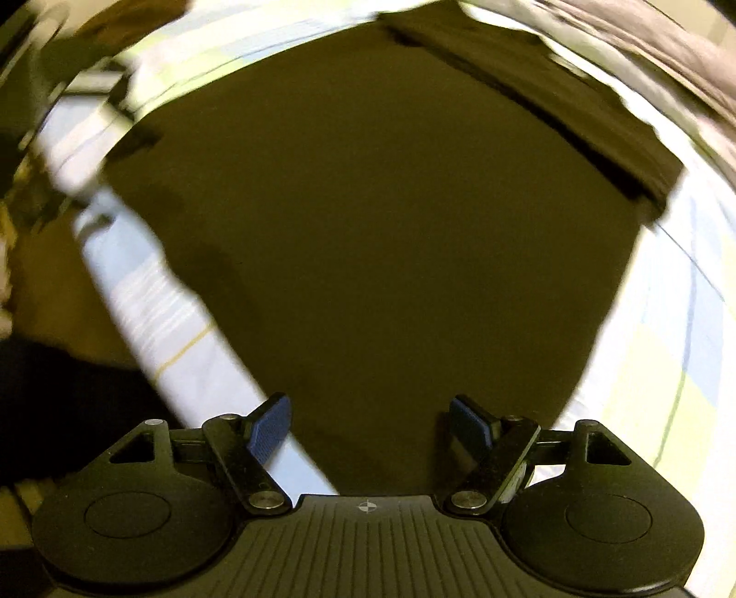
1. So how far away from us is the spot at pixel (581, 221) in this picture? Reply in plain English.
The spot at pixel (581, 221) sits 222 mm from the camera.
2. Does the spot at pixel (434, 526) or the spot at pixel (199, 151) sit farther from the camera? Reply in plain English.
Of the spot at pixel (434, 526) and the spot at pixel (199, 151), the more distant from the viewpoint is the spot at pixel (199, 151).
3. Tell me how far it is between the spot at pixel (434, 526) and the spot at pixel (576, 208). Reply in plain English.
The spot at pixel (434, 526) and the spot at pixel (576, 208) sit about 263 mm from each other.
